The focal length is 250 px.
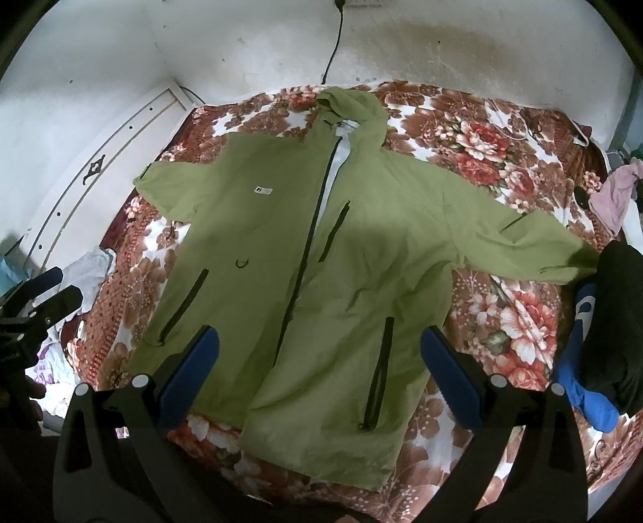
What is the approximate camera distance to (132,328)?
1.496ft

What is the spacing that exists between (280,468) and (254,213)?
1.731ft

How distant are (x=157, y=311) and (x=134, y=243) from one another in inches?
12.68

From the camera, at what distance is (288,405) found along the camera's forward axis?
1.004 ft

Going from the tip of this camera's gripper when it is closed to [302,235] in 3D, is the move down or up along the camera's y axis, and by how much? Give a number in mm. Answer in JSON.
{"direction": "up", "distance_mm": 86}

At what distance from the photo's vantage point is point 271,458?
0.845ft

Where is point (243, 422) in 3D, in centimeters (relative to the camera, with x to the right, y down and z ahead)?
(-12.6, 26.5, 32.4)

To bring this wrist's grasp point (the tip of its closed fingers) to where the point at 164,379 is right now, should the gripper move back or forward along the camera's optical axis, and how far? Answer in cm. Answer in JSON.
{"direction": "back", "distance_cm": 6.3}

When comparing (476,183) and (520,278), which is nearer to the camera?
(520,278)

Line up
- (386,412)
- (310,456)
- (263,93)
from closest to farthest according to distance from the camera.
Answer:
(310,456), (386,412), (263,93)

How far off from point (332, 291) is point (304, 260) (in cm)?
10.3

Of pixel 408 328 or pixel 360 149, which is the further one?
pixel 360 149

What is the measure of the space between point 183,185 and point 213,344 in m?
0.77

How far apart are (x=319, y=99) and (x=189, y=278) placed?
648 millimetres

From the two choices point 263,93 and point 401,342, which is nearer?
point 401,342

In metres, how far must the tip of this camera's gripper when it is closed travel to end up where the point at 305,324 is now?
0.25

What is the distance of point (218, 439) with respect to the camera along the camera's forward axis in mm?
309

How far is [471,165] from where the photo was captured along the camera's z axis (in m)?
0.57

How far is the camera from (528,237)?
39.5 centimetres

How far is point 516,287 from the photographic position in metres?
0.38

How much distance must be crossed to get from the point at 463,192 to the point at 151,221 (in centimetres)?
90.8

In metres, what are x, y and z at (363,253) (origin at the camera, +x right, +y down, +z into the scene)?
(0.079, -0.012, 0.458)

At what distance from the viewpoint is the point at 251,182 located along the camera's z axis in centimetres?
61.6

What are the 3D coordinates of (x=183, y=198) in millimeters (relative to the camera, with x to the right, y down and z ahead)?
(-408, -181, 632)

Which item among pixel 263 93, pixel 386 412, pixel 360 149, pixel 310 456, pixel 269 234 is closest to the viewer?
pixel 310 456

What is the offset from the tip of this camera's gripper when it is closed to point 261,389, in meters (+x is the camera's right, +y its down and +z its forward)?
(-0.089, 0.153, 0.190)

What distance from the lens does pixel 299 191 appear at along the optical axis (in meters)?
0.58
